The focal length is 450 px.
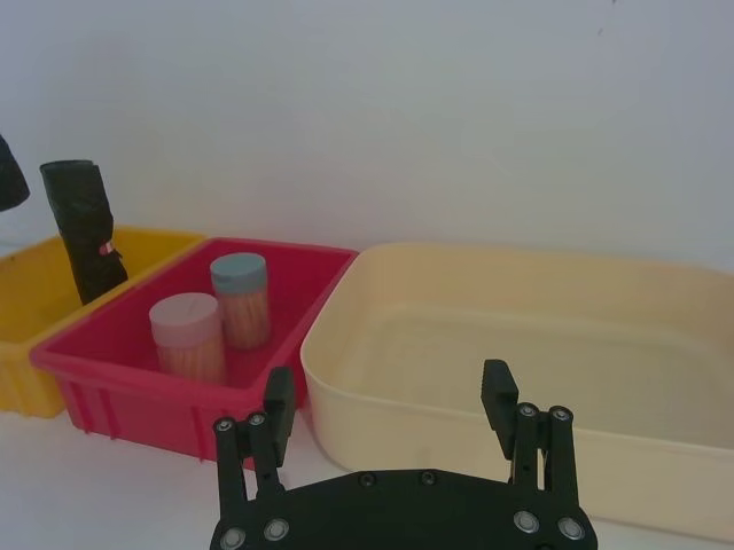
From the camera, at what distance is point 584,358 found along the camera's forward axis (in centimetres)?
38.5

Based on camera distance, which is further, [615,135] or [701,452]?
[615,135]

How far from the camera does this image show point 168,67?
1.520 ft

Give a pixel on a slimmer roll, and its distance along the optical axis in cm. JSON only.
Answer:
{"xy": [84, 222], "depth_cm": 39.5}

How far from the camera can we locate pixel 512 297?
1.393ft

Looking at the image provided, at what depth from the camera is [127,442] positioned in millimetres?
316

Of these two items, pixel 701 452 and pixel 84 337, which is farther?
pixel 84 337

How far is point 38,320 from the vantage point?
0.445 meters

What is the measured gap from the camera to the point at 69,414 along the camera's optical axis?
0.318 metres

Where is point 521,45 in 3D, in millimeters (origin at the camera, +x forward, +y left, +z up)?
(365, -129, 188)

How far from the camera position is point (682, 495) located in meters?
0.230

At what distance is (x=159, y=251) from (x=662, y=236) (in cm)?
51.0

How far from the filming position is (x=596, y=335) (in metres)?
0.408

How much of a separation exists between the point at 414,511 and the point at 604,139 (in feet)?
1.242

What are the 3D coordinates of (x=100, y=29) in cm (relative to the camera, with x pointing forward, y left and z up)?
(46.7, 27.4, 25.8)

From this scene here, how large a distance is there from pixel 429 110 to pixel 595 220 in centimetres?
18.3

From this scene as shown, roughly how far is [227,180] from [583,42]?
36.7 cm
